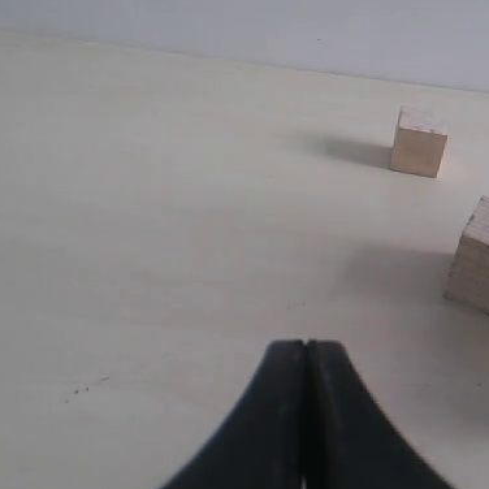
What's the camera depth reading for the grainy cube @ <420, 137>, in inches?
19.7 inches
Does the grainy cube @ <420, 137> fit in 0.8 inches of space side to side? Yes or no?
No
